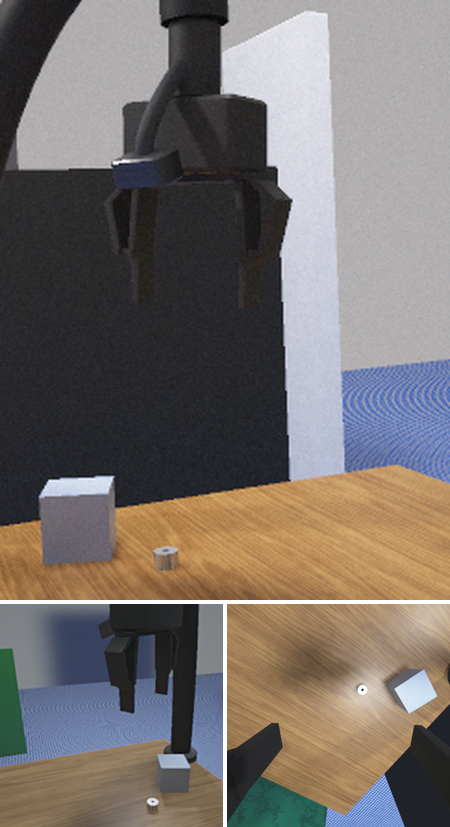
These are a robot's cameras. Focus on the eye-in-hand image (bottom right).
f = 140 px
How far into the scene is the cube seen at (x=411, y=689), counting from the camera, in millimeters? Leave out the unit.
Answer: 255
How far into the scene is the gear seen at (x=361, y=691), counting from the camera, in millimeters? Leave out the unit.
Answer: 305
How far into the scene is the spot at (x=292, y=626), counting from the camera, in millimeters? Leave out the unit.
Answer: 281
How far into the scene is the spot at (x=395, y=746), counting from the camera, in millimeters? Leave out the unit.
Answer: 366
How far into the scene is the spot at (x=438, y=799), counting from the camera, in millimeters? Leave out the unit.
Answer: 526
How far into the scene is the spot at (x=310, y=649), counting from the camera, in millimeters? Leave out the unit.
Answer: 294
